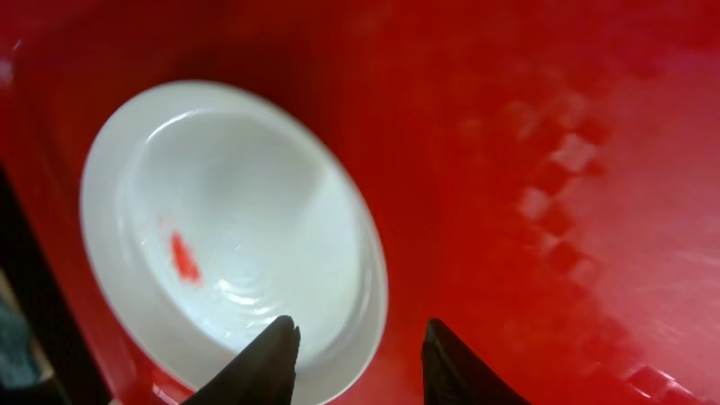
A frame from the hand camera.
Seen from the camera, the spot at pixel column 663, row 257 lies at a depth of 14.2 cm.
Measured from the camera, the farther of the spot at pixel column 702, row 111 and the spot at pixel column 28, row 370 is the spot at pixel column 28, row 370.
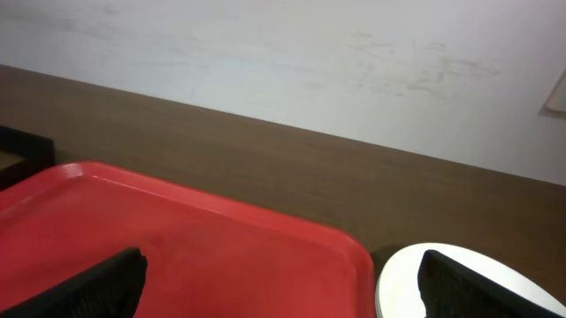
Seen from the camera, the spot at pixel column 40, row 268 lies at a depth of 25.8 cm.
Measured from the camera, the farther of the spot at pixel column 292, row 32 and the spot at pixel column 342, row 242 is the spot at pixel column 292, row 32.
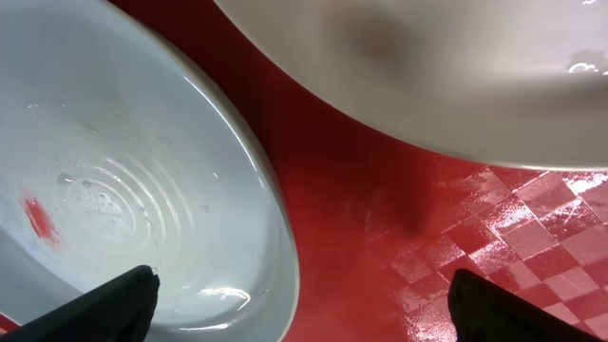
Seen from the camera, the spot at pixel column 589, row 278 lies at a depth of 10.3 cm.
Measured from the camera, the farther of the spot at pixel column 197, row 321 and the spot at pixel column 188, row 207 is the spot at pixel column 197, row 321.
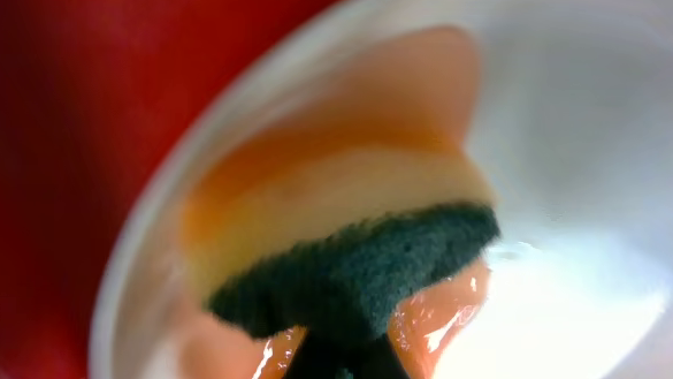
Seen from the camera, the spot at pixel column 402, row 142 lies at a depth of 8.3 cm.
